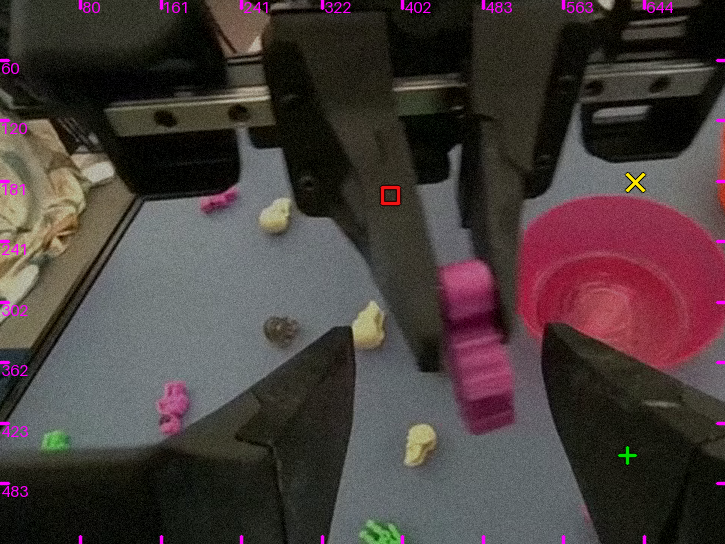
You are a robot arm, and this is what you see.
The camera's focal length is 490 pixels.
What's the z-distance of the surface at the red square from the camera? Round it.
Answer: 4 in
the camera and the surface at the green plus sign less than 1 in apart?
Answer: no
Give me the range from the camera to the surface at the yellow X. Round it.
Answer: 14 in
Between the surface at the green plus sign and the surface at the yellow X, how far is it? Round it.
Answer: 14 in
